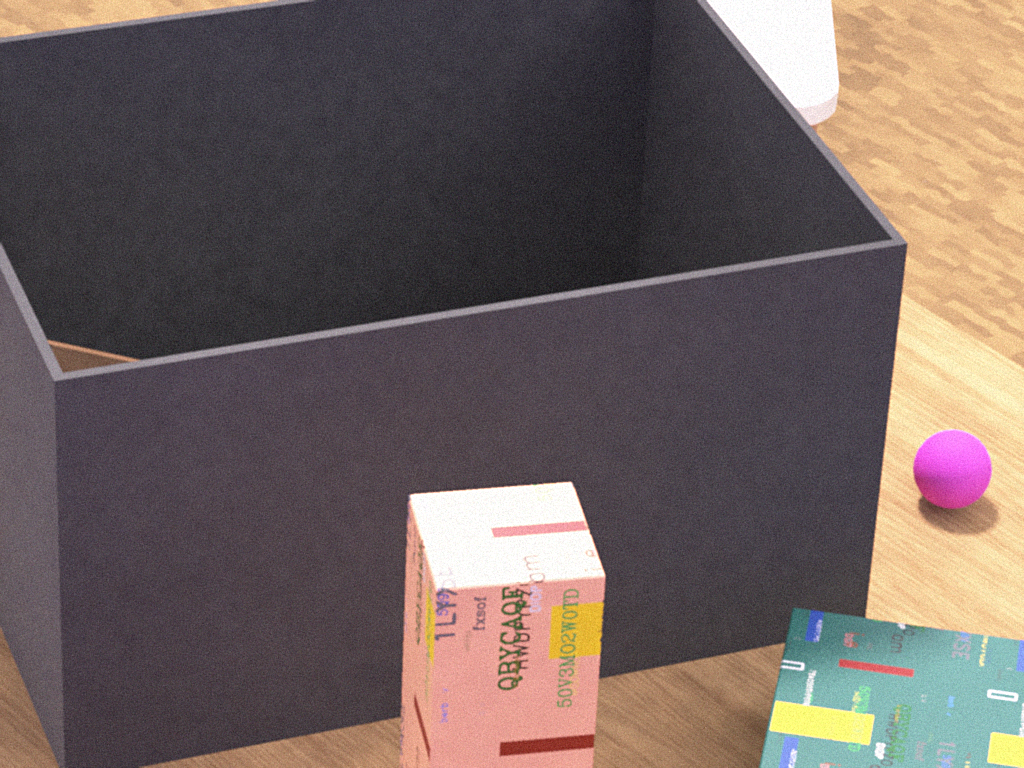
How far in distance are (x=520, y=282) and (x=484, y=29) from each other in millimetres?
160

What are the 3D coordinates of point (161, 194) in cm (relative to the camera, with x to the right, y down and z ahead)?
(-17.8, -9.6, 202.7)

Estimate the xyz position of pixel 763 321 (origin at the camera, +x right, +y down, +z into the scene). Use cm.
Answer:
(11.5, -2.8, 182.1)

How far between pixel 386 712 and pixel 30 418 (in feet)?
0.760

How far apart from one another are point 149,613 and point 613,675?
0.244 metres

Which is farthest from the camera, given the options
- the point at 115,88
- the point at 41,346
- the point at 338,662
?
the point at 115,88

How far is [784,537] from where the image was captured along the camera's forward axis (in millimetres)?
1898

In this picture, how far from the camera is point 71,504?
1742 millimetres

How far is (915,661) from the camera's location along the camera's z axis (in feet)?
5.997

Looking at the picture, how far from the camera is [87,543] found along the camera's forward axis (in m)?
1.757

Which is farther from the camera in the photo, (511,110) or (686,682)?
(511,110)

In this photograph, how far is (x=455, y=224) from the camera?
6.892 ft

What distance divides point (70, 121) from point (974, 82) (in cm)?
234.6

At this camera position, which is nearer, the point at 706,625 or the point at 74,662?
the point at 74,662

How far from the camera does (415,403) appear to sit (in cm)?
177.8

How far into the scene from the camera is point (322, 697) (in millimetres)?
1852

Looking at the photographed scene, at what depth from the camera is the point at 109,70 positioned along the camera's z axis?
197.7 centimetres
